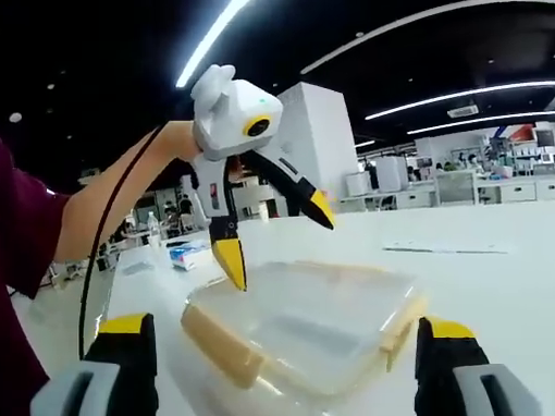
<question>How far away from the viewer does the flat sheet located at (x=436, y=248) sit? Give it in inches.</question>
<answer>The flat sheet located at (x=436, y=248) sits about 16.0 inches away.</answer>
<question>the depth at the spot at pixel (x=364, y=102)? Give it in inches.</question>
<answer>Somewhere near 170.0 inches.</answer>
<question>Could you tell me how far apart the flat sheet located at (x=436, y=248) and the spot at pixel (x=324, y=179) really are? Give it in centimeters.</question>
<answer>About 281.5 centimeters apart.</answer>
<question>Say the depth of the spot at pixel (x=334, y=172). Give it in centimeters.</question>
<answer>Approximately 330.3 centimeters.</answer>
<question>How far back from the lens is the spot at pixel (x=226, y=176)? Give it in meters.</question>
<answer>0.224 meters from the camera.</answer>
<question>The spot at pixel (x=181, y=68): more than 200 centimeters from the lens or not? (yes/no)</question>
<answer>yes</answer>
